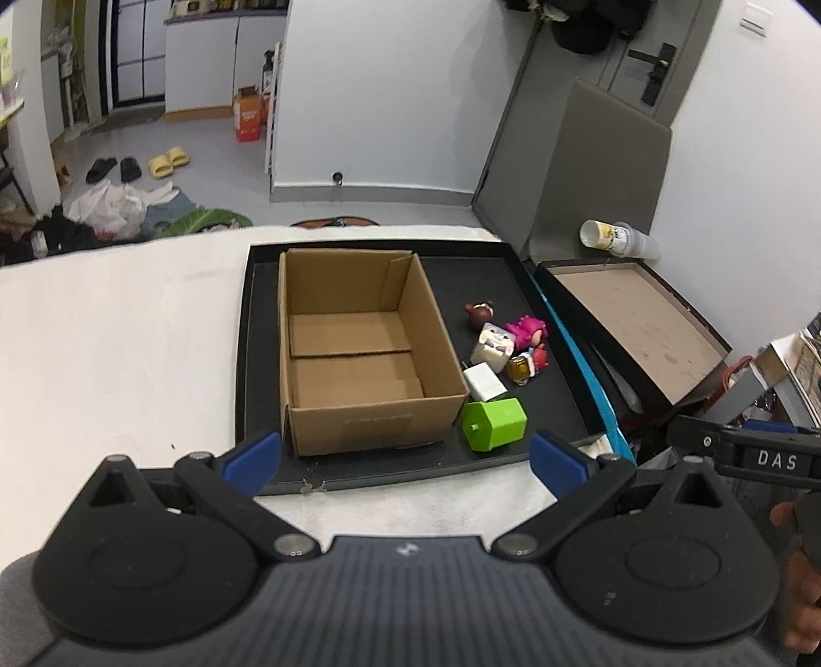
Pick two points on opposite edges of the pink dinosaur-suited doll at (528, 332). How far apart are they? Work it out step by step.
Real size: about 4.5 cm
Endpoints: (521, 317), (535, 347)
Size in the image = sqrt((535 - 521)^2 + (347 - 317)^2) = 33 px
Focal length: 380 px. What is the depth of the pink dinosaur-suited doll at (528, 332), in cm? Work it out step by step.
Distance = focal length * real size / size in the image = 380 * 4.5 / 33 = 51.8 cm
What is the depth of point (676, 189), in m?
0.746
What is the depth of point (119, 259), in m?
0.466
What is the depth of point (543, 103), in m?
1.163
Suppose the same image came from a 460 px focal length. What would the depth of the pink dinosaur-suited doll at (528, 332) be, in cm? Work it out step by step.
Distance = focal length * real size / size in the image = 460 * 4.5 / 33 = 62.7 cm
